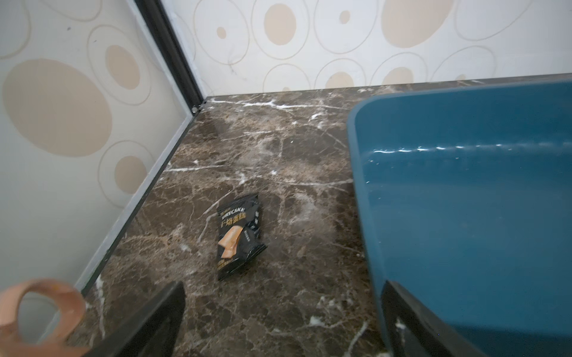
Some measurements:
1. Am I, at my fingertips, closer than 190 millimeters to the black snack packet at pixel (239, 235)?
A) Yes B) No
A
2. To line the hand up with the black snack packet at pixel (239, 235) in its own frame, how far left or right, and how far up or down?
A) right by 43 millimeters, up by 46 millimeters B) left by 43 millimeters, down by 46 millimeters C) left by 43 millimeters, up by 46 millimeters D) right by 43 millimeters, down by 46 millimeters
B
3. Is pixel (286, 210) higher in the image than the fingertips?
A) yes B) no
A
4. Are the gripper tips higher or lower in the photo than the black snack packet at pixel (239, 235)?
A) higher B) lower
B
